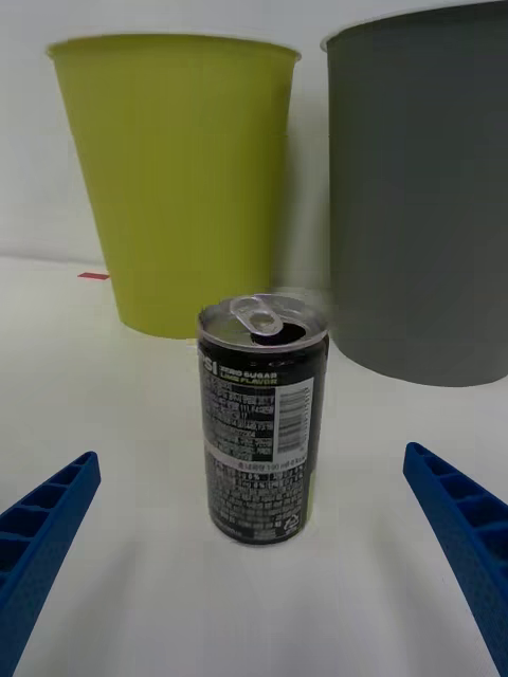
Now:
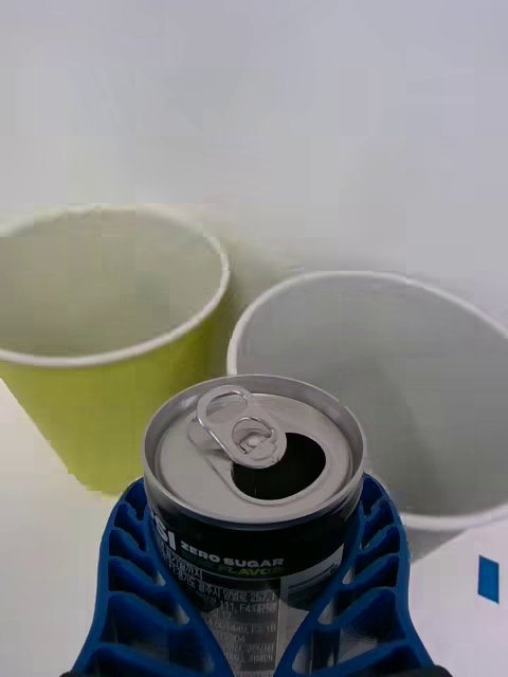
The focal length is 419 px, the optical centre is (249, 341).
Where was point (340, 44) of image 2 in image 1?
out of view
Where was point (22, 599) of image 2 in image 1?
[87, 399]
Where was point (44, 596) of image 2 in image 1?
[113, 396]
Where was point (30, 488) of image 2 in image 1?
[86, 338]
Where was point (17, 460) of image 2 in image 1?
[70, 324]
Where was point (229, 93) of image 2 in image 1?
out of view
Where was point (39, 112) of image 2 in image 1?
out of view
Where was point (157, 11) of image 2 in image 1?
out of view
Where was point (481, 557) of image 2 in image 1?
out of view
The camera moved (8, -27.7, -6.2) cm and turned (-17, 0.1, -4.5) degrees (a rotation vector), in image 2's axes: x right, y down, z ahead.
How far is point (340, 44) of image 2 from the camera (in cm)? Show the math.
Match in image 1: out of view, so can't triangulate
Depth by eye ≈ 26.7 cm
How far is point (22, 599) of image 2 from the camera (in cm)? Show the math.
Match in image 1: (87, 399)
Lens distortion: small
Without the rotation = (87, 399) rotated by (17, -0.1, 4.5) degrees = (86, 261)
Shift in y = 261 - 599 = -338 px
Pixels from centre = 261 - 341 = -80 px
Depth = (focal length · move down - pixels from centre · move ahead) / shift = (419 · (-27.7) - (-80) · (-6.2)) / (-338) = (-11606.3 - 496) / (-338) = -12102.3 / (-338) = 35.8 cm
